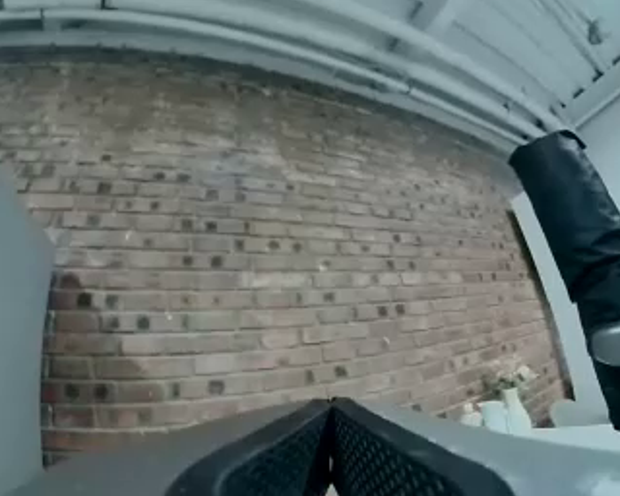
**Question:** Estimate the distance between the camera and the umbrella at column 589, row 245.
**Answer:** 0.155 m.

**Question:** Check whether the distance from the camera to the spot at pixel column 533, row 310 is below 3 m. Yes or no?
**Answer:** Yes.

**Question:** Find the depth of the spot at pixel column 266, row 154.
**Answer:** 1.118 m.

